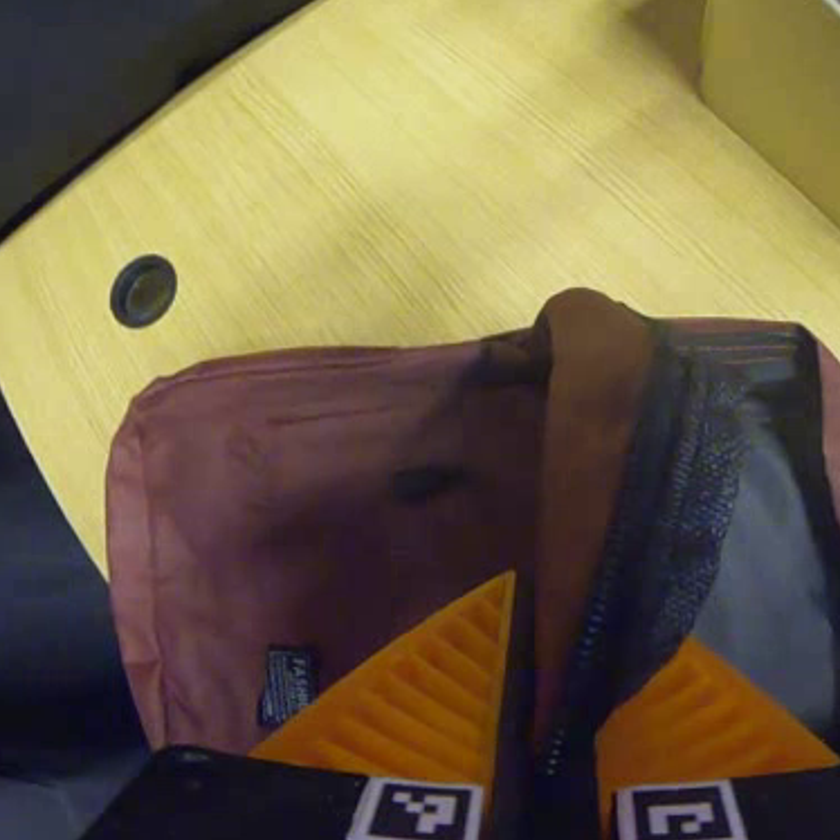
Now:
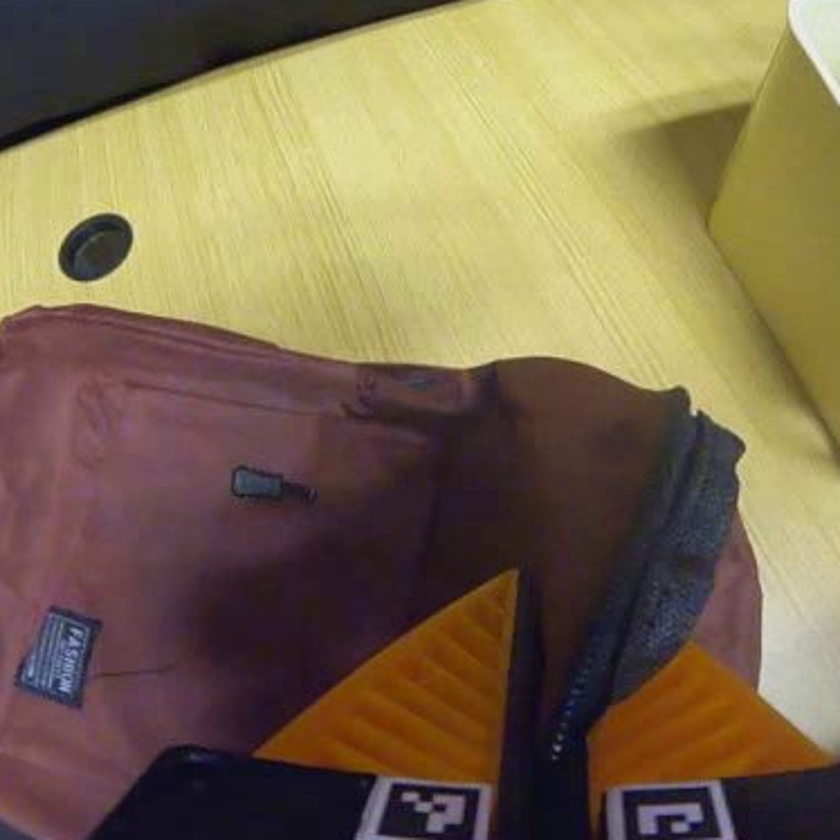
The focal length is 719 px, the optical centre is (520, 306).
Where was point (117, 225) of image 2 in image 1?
[155, 264]
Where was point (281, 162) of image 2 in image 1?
[286, 152]
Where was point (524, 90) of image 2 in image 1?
[483, 19]
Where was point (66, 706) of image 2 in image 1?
hidden
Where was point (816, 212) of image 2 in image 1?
[798, 70]
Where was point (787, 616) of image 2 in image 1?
out of view
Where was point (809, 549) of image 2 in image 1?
out of view
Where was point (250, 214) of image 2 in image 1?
[278, 208]
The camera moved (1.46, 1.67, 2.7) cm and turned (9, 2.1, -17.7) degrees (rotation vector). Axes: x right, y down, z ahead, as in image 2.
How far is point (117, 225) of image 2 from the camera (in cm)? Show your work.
Match in image 1: (155, 264)
Lens distortion: too large to triangulate
Depth: about 43.5 cm
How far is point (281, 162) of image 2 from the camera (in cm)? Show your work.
Match in image 1: (286, 152)
Lens distortion: too large to triangulate
Depth: about 46.9 cm
